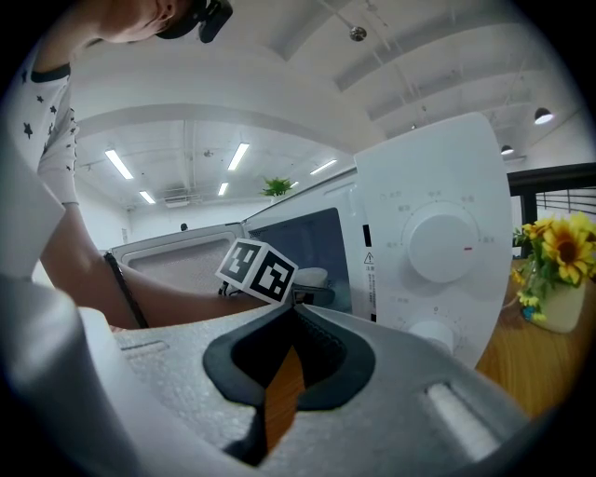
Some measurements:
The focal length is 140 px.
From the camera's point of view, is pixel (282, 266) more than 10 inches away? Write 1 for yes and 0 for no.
0
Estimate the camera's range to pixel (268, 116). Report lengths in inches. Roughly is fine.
Along the camera's viewing axis, pixel (268, 116) is 47 inches out.
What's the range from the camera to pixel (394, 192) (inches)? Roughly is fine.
Pixel (394, 192) lies at roughly 3 inches from the camera.
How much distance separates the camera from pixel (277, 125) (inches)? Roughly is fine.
The estimated depth of pixel (277, 125) from the camera is 53 inches.
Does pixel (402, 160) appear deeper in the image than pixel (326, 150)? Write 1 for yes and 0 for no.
0
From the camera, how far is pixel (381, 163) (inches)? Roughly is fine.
Seen from the camera, pixel (381, 163) lies at a depth of 3 inches.
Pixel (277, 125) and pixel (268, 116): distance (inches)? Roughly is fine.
Going straight from pixel (277, 125) to pixel (268, 116) covers 7 inches.
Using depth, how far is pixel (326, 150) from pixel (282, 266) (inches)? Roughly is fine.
A string stretched from pixel (326, 150) to pixel (282, 266) would measure 183 inches.
